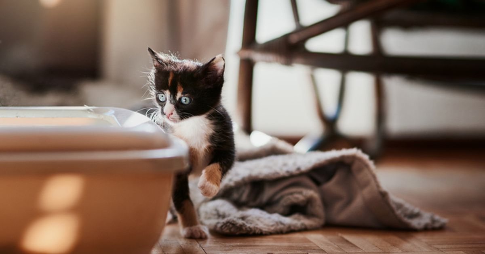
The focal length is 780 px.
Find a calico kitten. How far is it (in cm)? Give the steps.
Position in the image: (194, 126)
Edge pixels: (187, 61), (206, 236)
Size in the image = √((206 - 187)² + (236 - 61)²) = 176 px
True size ≈ 17.0 cm
Depth = focal length · true size / size in the image = 780 · 17.0 / 176 = 75.3 cm
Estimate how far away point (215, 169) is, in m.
0.731
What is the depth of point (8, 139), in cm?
54.3
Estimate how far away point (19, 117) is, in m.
0.688
